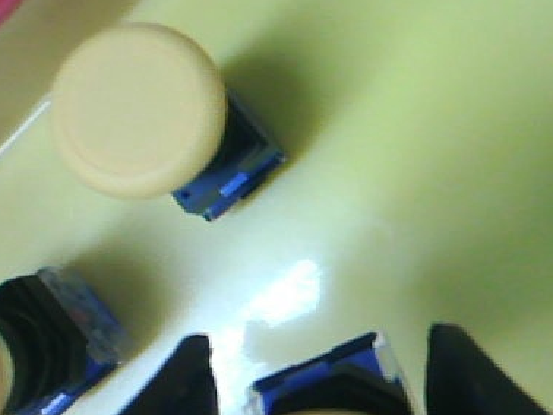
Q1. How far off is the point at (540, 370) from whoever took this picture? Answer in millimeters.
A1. 211

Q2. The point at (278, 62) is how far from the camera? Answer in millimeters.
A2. 233

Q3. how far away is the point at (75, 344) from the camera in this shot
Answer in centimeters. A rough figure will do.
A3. 20

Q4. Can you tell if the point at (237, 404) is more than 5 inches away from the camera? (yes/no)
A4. yes

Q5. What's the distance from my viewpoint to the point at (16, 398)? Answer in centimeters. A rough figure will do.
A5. 18

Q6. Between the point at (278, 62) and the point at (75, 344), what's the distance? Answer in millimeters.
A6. 106

